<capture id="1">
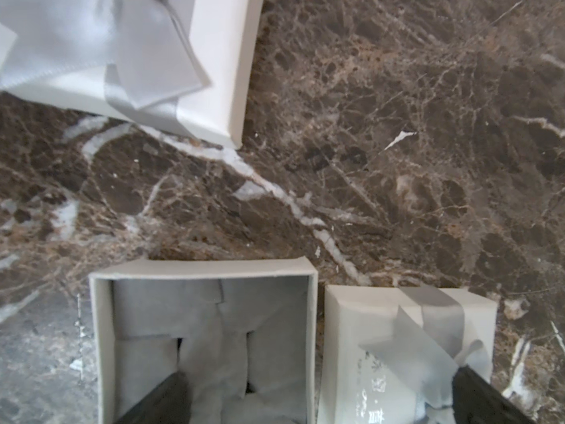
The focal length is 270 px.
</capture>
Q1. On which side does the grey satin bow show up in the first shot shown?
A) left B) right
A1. A

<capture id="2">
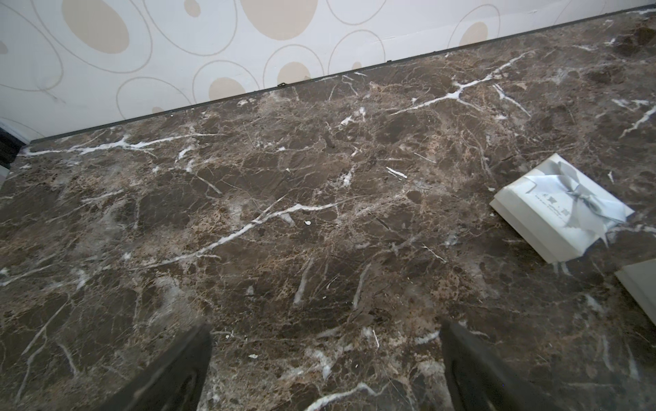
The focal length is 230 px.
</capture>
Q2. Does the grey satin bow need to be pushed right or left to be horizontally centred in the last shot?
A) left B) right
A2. A

